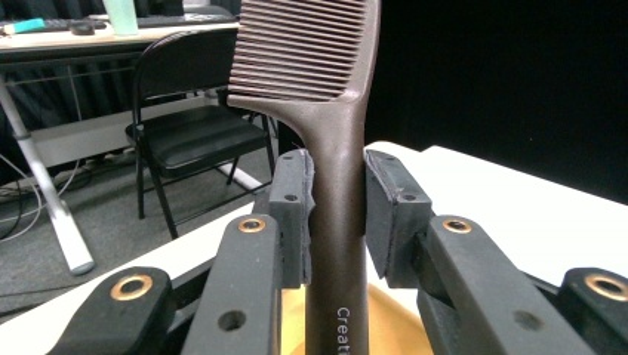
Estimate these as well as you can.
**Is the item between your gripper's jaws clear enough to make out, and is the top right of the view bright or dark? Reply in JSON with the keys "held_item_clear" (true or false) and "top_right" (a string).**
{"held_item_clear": true, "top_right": "dark"}

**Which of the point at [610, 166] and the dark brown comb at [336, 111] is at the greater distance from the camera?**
point at [610, 166]

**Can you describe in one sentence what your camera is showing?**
My gripper is holding a dark comb upright by its handle over a white surface with something yellow-orange below, and a black folding chair and a desk stand in the background.

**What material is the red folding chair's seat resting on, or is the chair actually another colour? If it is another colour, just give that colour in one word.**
Black

